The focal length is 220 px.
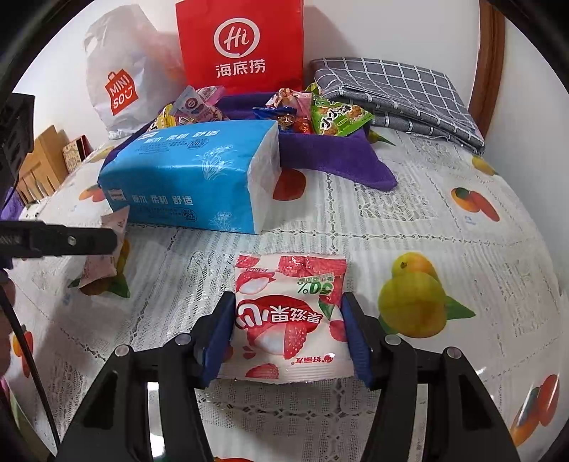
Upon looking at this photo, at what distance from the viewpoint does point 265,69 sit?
296mm

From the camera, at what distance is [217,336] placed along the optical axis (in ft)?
0.265

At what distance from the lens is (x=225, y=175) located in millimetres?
122

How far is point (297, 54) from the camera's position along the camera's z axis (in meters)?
0.275

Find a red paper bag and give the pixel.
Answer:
(242, 46)

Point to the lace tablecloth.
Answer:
[373,220]

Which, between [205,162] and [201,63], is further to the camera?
[201,63]

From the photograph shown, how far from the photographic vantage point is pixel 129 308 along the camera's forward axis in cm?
11.5

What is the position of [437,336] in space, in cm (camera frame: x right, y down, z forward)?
(9.0, 5.7, 10.2)

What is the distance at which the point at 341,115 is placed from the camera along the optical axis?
0.669ft

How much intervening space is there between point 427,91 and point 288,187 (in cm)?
41.8

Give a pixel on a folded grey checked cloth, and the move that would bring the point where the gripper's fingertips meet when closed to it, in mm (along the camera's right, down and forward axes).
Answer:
[398,92], offset (202, -312, 169)

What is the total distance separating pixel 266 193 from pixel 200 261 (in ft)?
0.233

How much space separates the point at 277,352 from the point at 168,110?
0.286m

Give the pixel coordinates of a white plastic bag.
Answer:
(125,82)

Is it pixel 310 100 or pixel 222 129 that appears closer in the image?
pixel 222 129

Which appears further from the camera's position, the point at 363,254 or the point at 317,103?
the point at 317,103

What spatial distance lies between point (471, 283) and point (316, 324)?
130 millimetres

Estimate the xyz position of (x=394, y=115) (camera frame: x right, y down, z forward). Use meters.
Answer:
(0.164, -0.198, 0.272)

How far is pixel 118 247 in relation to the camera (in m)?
0.131

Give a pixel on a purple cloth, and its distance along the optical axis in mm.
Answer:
(338, 156), 195 mm

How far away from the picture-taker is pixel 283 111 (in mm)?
219
